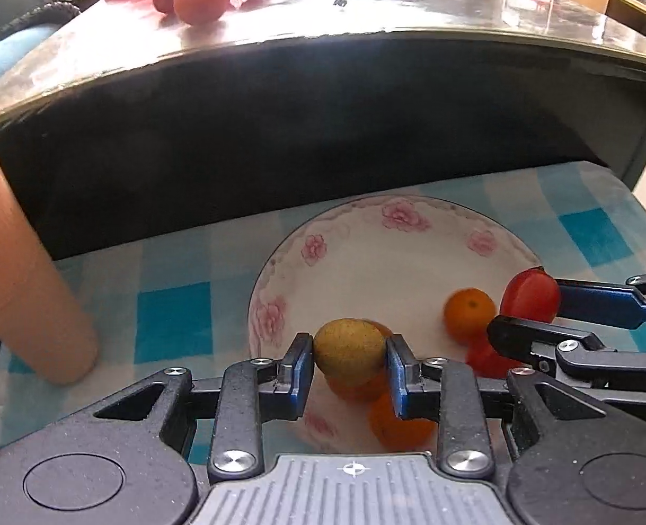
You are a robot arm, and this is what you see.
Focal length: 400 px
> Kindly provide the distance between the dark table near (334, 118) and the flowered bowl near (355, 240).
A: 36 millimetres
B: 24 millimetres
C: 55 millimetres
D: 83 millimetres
D: 83 millimetres
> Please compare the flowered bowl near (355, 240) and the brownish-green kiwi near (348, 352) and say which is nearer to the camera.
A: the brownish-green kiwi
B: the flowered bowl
A: the brownish-green kiwi
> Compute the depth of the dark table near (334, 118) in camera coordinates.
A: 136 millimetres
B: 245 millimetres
B: 245 millimetres
